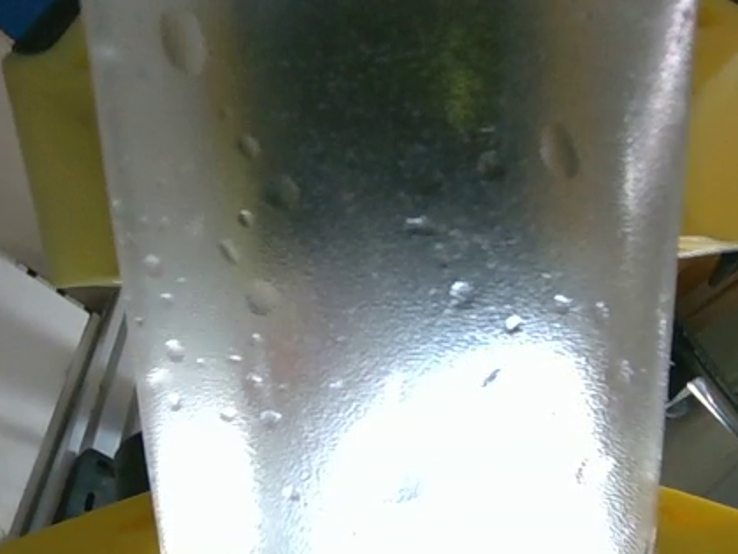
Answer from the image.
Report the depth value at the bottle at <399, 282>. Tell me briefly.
7.0 centimetres, roughly.

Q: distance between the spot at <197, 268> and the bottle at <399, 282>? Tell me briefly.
Estimated: 2.1 centimetres.

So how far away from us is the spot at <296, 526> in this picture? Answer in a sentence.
I'd estimate 7.6 centimetres.

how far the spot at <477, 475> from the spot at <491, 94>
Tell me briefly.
Approximately 3.9 centimetres.

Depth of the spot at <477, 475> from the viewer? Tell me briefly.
Somewhere near 7.3 centimetres.

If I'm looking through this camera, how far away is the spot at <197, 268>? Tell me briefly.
Roughly 7.2 centimetres from the viewpoint.

